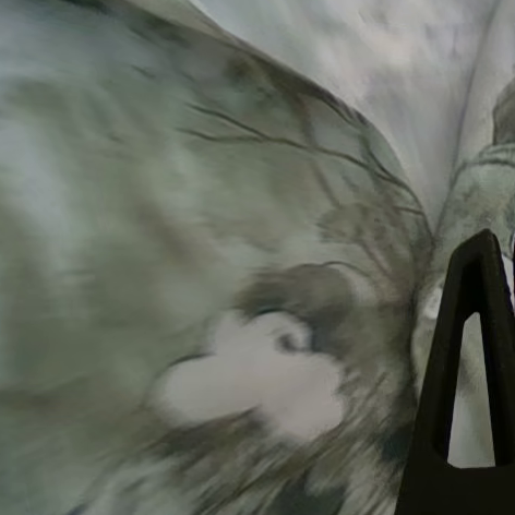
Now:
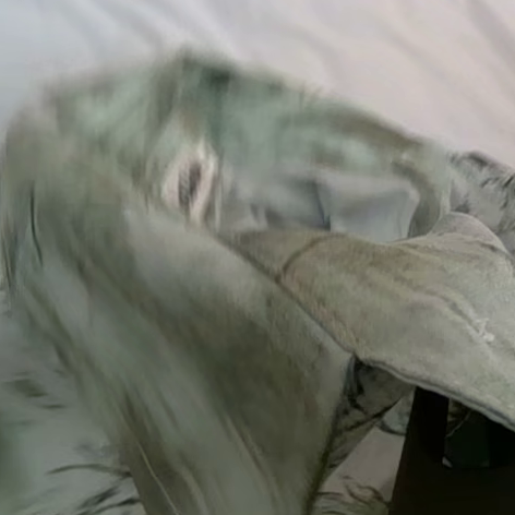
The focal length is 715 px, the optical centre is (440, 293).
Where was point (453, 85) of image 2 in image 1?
out of view
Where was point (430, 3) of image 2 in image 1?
out of view
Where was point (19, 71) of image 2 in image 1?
out of view
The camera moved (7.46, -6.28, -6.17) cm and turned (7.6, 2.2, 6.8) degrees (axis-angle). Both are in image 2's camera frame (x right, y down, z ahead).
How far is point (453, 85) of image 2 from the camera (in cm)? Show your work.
In image 1: out of view, so can't triangulate
Estimated depth ≈ 45.3 cm
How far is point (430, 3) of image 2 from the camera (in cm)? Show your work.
In image 1: out of view, so can't triangulate
Estimated depth ≈ 47.3 cm
